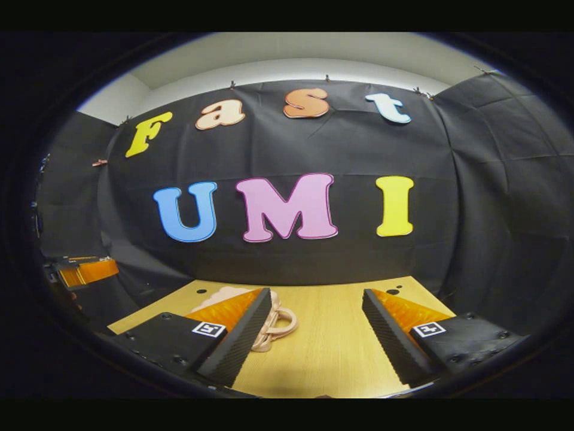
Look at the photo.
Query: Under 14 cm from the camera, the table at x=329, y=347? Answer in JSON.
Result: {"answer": false}
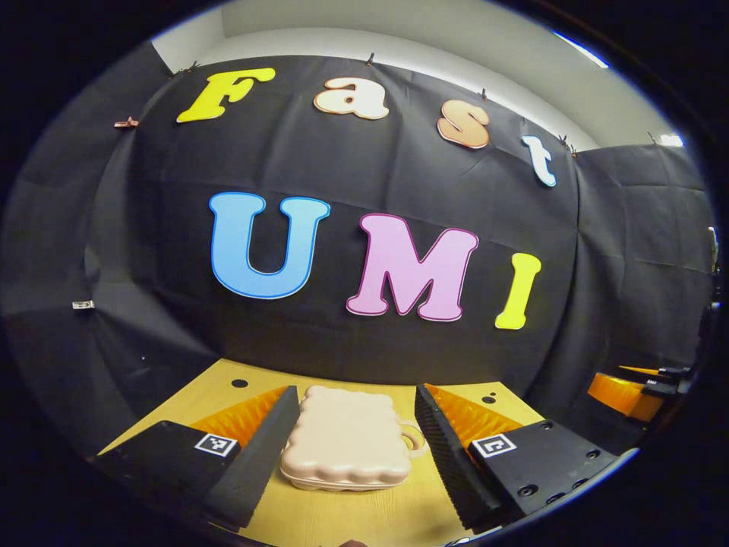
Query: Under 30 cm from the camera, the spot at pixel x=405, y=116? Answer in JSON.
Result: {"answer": false}
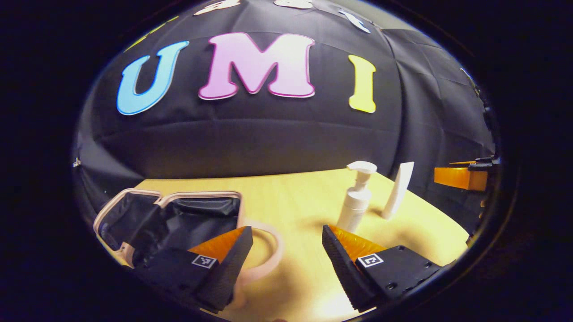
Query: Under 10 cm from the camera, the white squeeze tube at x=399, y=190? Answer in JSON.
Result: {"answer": false}
